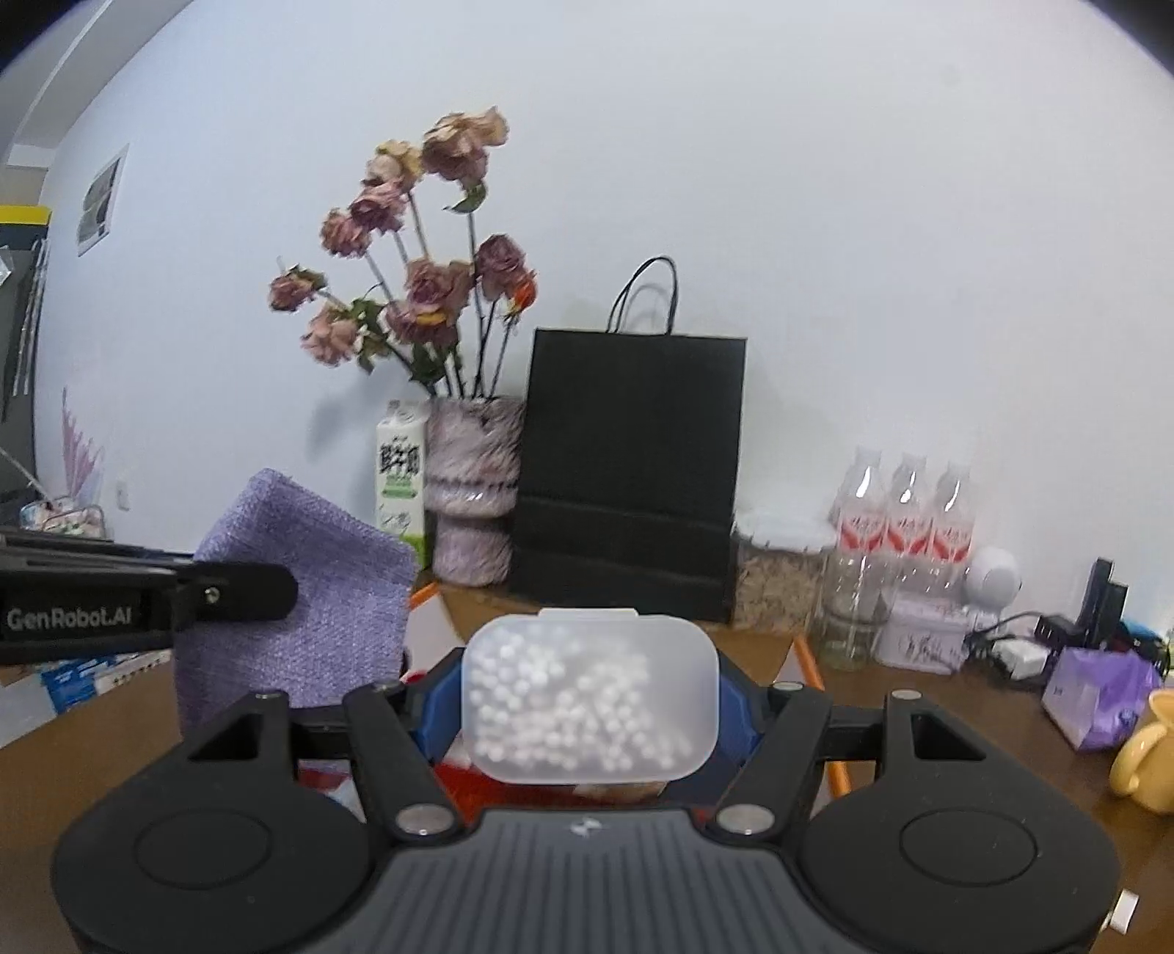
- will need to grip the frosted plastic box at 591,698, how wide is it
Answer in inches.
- Probably around 2.2in.
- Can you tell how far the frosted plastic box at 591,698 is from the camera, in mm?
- About 112mm from the camera.
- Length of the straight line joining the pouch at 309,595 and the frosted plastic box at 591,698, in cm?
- Just about 12.0cm.
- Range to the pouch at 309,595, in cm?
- The depth is 17.7cm.
